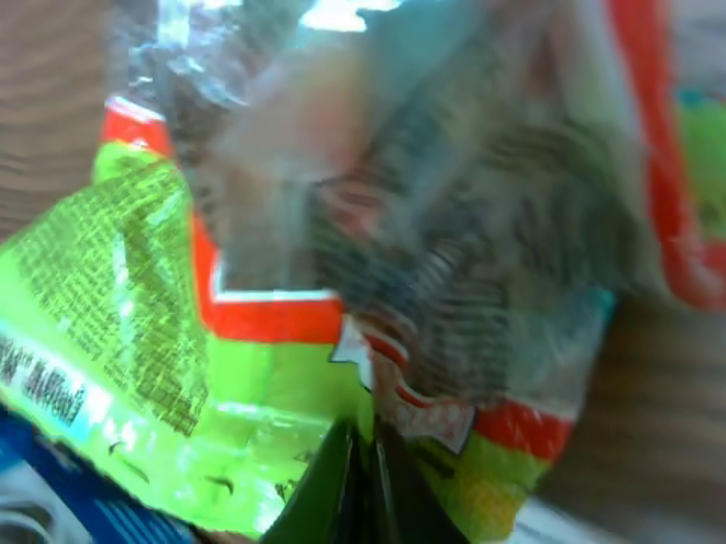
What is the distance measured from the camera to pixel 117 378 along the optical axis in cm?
10.1

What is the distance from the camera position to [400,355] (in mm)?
78

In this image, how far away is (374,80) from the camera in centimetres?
8.3

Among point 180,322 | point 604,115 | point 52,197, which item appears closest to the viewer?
point 604,115

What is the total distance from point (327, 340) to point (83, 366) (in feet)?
0.196

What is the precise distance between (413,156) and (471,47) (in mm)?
20

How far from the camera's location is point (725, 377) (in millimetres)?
75

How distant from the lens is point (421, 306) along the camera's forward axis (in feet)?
0.257

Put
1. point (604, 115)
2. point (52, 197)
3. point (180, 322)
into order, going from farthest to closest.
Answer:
1. point (52, 197)
2. point (180, 322)
3. point (604, 115)

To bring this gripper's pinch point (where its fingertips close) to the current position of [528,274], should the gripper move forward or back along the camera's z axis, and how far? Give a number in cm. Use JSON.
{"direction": "back", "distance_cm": 1.7}

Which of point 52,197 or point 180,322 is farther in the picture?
point 52,197

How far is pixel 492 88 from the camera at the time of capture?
7.9 centimetres

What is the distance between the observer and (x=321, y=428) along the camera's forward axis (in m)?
0.081

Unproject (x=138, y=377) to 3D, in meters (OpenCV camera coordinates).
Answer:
(-0.045, 0.021, 0.099)

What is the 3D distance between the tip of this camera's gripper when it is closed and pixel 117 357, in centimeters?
5.4

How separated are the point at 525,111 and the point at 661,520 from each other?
73mm

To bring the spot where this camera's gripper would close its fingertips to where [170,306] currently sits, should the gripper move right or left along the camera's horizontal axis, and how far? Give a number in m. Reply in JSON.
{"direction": "left", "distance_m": 0.038}

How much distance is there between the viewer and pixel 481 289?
0.078m

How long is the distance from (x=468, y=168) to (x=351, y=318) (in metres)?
0.031

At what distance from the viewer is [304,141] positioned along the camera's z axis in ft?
0.277

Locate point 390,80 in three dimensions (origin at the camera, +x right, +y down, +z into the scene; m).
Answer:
(0.005, -0.032, 0.082)

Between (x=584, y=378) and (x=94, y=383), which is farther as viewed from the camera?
(x=94, y=383)

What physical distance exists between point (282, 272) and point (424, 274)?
2.4cm

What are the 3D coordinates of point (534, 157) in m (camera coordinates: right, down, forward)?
(0.027, -0.018, 0.078)

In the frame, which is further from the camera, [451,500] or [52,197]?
[52,197]

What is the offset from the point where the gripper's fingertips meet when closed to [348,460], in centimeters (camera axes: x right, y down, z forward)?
(-0.3, -0.5, -1.9)
